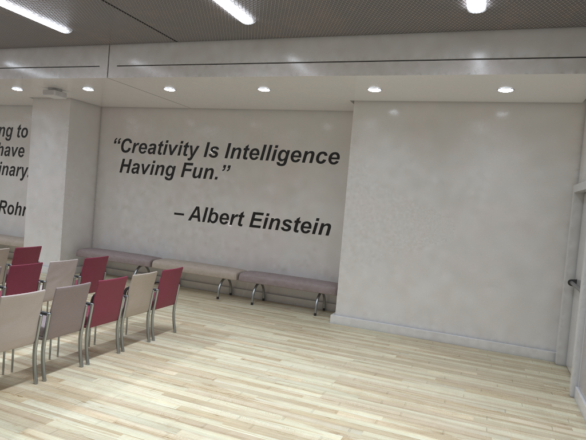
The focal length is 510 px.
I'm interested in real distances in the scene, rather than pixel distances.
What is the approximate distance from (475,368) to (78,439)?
4.62 m

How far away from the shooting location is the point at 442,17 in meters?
5.52

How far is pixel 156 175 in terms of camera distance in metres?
10.3

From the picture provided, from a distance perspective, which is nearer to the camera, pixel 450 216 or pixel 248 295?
pixel 450 216

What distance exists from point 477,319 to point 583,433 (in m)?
2.74

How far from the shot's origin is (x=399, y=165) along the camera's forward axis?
7683mm

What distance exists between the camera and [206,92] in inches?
324

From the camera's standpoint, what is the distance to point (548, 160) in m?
6.95

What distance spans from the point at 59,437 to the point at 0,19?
5.86 metres

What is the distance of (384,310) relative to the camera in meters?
7.78

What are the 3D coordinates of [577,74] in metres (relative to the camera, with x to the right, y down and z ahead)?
(3.08, -1.58, 5.51)

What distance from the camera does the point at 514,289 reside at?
712cm

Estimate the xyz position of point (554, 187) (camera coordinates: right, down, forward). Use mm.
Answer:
(3574, -456, 6928)

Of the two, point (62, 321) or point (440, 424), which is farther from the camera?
point (62, 321)

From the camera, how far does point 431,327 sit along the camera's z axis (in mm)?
7534

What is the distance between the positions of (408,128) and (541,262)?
266cm

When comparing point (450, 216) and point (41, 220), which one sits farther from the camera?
point (41, 220)

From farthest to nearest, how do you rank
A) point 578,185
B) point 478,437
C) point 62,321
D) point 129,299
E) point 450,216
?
point 450,216 → point 578,185 → point 129,299 → point 62,321 → point 478,437

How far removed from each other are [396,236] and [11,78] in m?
6.84

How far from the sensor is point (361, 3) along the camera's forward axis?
210 inches

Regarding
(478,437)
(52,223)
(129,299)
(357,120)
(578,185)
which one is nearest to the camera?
(478,437)

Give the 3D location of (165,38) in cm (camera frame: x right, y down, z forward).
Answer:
(-181, -256, 717)

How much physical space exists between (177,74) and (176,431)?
16.6 feet
